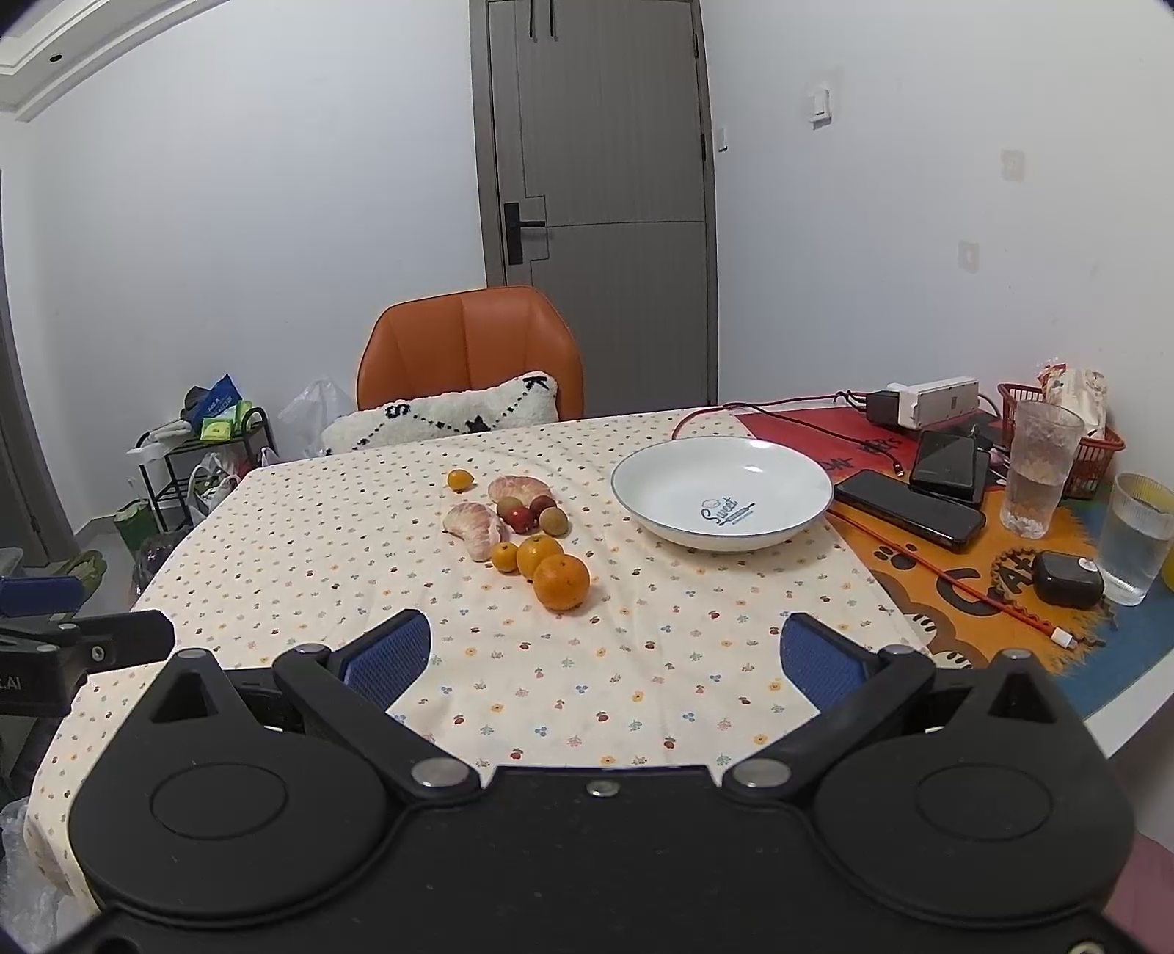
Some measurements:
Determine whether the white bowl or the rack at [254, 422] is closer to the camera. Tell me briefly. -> The white bowl, by the look of it.
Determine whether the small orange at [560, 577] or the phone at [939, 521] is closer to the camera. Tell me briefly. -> The small orange, by the look of it.
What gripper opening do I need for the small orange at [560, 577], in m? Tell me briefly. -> Approximately 0.042 m.
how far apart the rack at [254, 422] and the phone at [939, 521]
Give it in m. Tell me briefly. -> roughly 2.260 m
